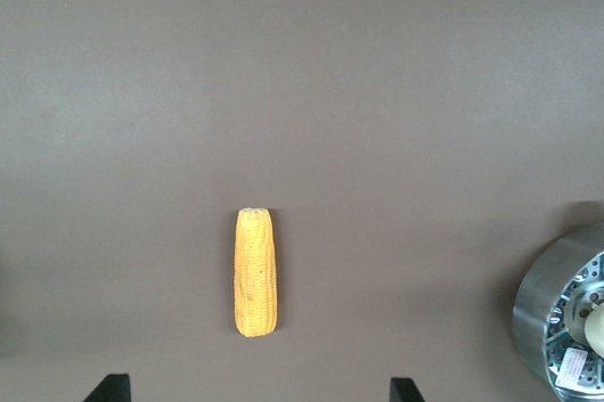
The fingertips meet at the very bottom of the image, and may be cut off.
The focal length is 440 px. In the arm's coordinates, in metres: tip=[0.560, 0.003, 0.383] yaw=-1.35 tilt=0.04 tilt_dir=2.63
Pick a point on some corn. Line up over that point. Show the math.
Corn: at (256, 287)
Spot straight below the gripper: (289, 230)
Gap right in the picture ≈ -0.037 m
Gap up in the picture ≈ -0.060 m
Picture right, in the arm's axes = (cos(yaw), sin(yaw)) = (cos(-1.35), sin(-1.35)) = (0.219, -0.976)
Picture up, in the arm's axes = (-sin(yaw), cos(yaw)) = (0.976, 0.219)
Move = gap right · picture right + gap up · picture up = -0.037 · (0.219, -0.976) + (-0.060) · (0.976, 0.219) = (-0.067, 0.023) m
New position = tip + move = (0.560, 0.003) + (-0.067, 0.023) = (0.493, 0.026) m
Distance to move = √((-0.067)² + 0.023²) = 0.071 m
Lined up to begin with (within 0.02 m)? 0.071 ≥ 0.02, so no
